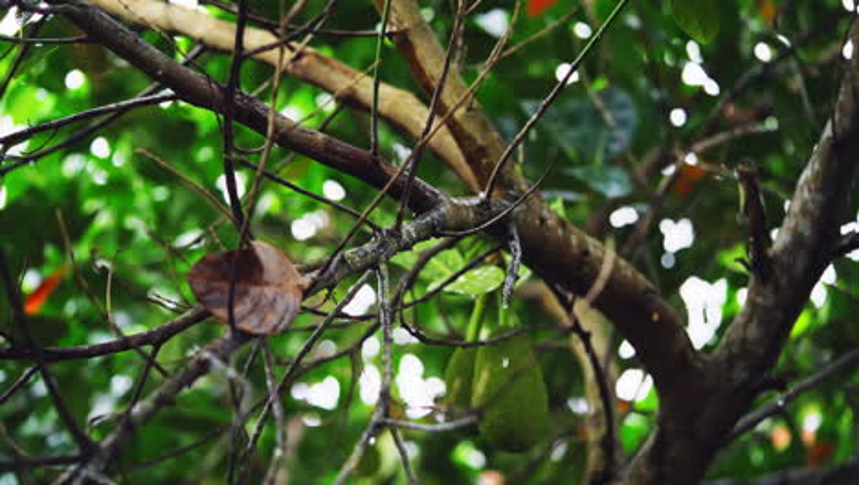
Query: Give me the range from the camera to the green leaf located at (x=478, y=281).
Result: 155.9 cm
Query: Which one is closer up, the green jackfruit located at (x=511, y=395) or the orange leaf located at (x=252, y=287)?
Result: the orange leaf
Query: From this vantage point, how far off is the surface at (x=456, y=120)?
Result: 149.1 cm
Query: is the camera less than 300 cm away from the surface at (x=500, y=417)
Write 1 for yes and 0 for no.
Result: 1
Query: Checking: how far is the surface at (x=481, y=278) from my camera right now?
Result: 155.8 cm
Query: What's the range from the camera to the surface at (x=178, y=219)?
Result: 204.9 cm
